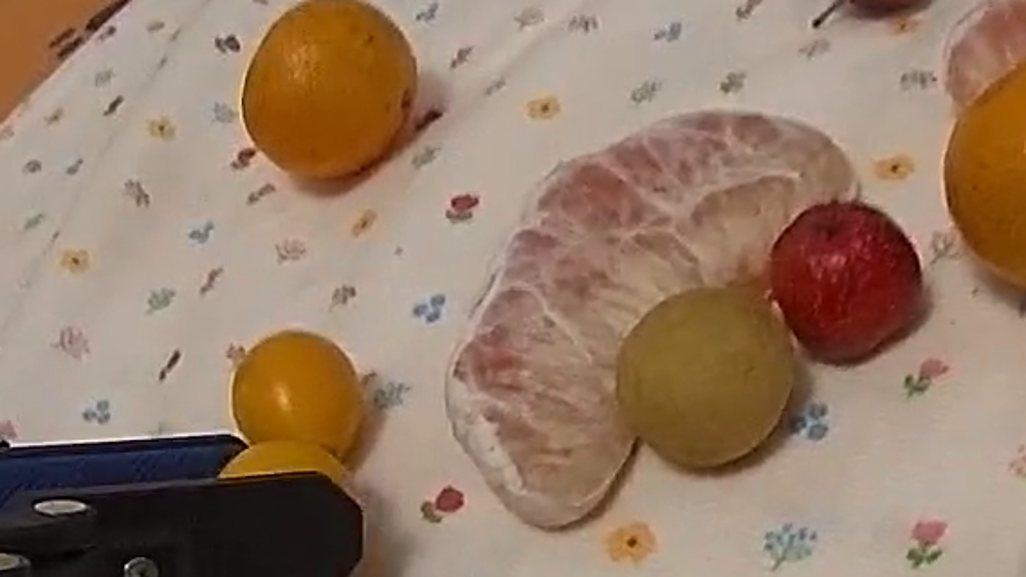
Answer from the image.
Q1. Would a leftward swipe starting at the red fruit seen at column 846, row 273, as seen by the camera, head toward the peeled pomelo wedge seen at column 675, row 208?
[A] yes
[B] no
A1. A

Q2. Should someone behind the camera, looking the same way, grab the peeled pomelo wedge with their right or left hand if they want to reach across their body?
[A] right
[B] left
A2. B

